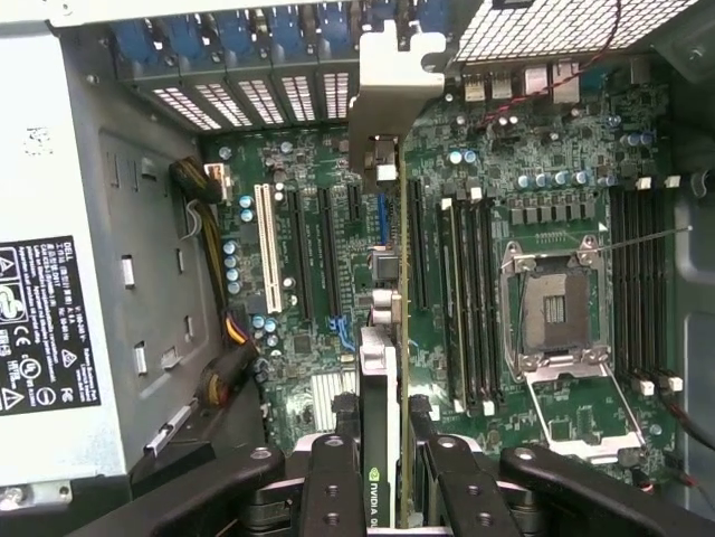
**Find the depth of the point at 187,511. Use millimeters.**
79 mm

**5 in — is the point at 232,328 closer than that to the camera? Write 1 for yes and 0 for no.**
0

